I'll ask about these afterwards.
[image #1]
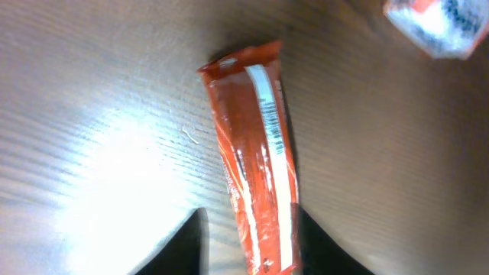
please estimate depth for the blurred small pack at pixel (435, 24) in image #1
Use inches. Approximately 5.2 inches.
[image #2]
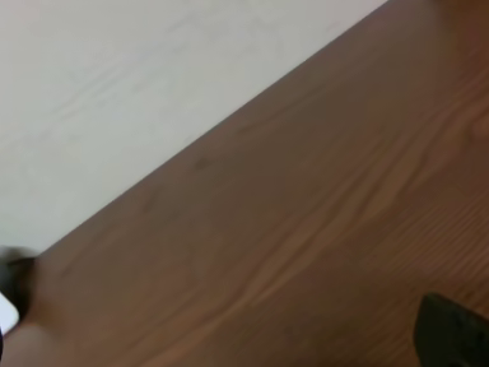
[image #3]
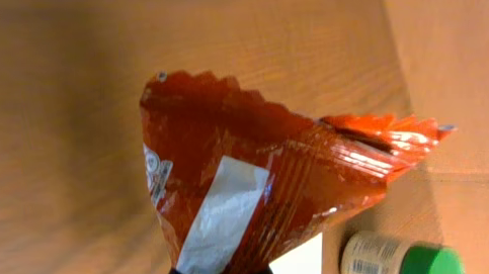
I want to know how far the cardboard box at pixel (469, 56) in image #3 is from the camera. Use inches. Approximately 15.9 inches.
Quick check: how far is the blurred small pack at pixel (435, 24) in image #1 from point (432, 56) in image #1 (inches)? Approximately 1.7 inches.
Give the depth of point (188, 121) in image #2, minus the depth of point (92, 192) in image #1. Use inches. 17.6 inches.
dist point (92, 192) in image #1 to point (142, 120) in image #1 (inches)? Approximately 2.4 inches.
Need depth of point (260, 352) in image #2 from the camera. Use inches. Approximately 11.3 inches.
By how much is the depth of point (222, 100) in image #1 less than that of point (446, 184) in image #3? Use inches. 12.9 inches.
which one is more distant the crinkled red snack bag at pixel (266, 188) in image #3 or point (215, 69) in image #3 Point (215, 69) in image #3.
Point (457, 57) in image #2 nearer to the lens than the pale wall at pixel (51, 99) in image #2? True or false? True.
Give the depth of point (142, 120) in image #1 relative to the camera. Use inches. Approximately 6.1 inches.
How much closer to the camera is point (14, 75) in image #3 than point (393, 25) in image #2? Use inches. 15.4 inches.
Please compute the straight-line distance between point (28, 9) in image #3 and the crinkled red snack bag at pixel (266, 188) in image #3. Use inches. Approximately 8.3 inches.
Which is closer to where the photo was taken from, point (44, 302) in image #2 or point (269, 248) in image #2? Point (269, 248) in image #2.
